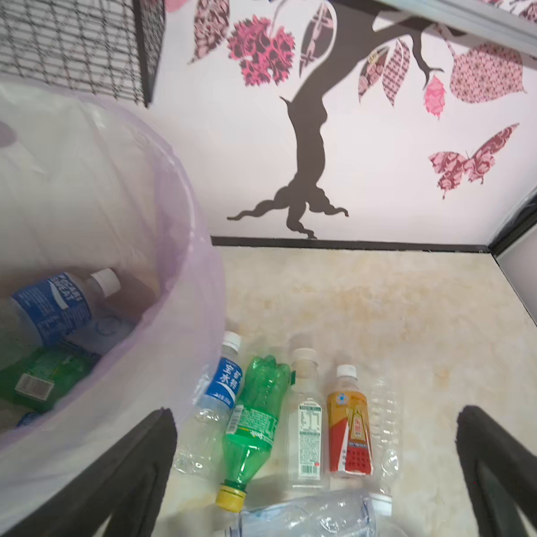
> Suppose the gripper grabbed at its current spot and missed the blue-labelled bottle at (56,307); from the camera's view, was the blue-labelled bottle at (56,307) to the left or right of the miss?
left
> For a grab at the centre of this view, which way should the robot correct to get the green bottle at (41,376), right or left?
left
